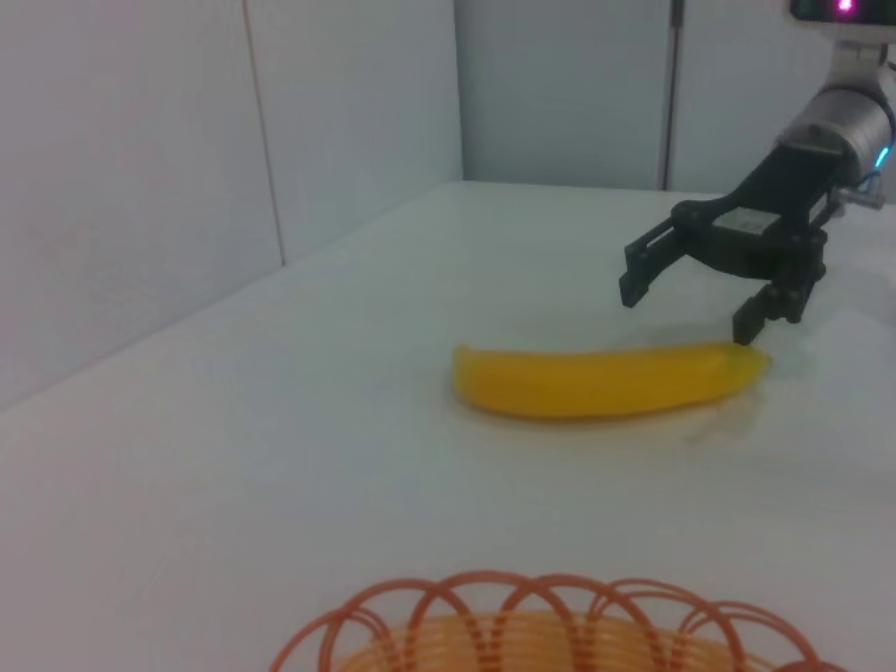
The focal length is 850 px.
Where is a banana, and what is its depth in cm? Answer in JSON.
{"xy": [639, 381], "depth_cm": 47.6}
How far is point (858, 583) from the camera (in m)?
0.35
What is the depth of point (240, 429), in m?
0.49
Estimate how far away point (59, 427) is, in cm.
51.0
